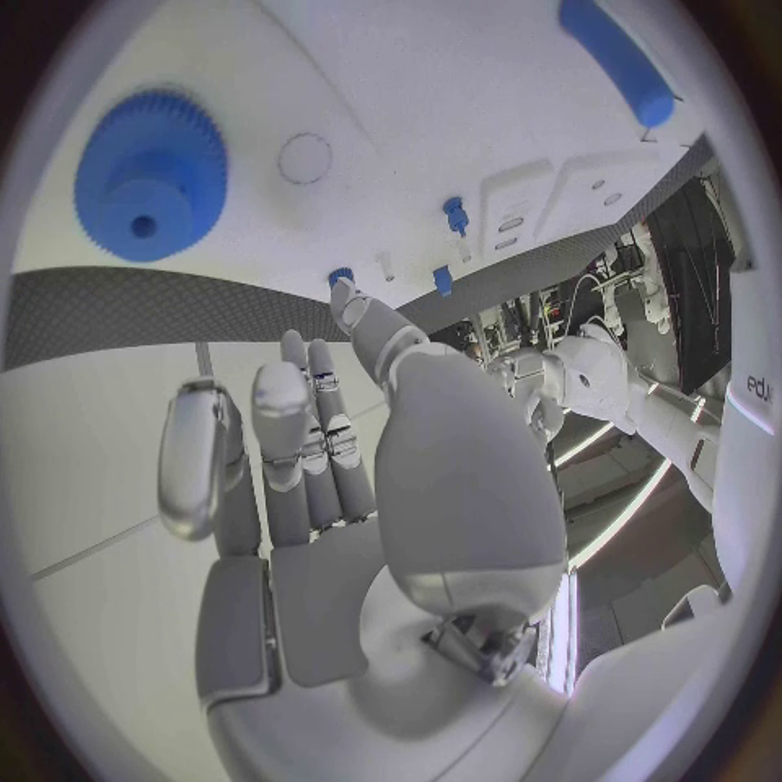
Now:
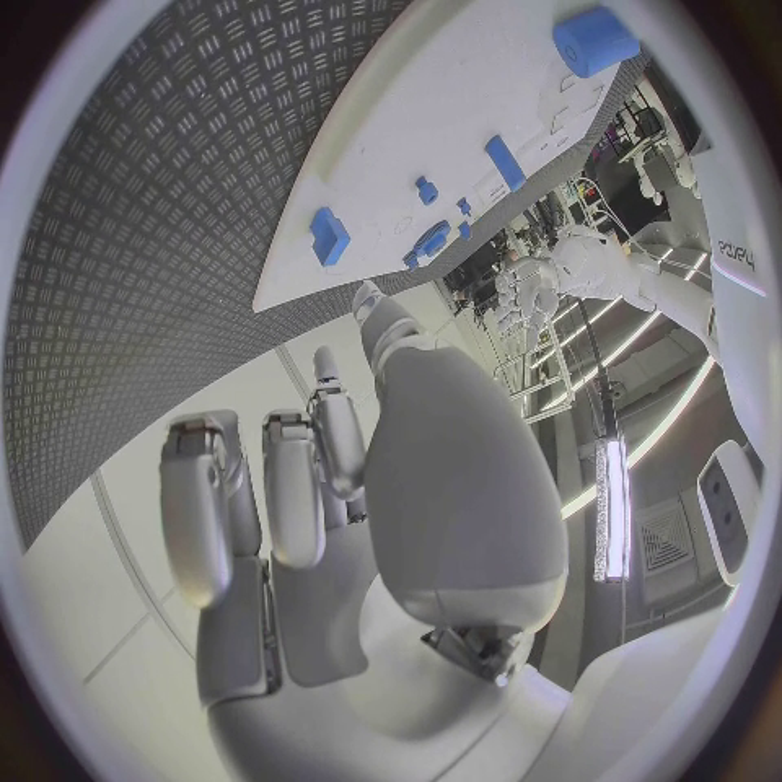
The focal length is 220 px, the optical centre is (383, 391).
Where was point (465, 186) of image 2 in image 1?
[472, 158]
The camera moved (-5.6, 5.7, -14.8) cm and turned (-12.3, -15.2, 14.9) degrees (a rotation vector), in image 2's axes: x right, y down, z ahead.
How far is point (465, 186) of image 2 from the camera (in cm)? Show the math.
Same point in image 1: (472, 158)
Lens distortion: too large to triangulate
Depth by eye ≈ 20.1 cm
